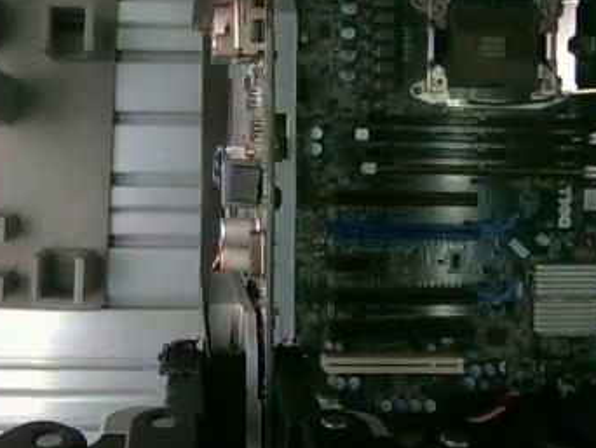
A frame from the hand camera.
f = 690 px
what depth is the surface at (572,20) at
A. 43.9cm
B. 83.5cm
A.
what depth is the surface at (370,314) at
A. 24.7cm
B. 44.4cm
B.
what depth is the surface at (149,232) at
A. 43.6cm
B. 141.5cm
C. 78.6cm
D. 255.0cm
A.
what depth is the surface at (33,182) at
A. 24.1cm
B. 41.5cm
B.
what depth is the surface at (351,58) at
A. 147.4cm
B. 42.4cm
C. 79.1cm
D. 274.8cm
B.
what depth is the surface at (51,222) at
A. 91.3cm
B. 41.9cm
B.
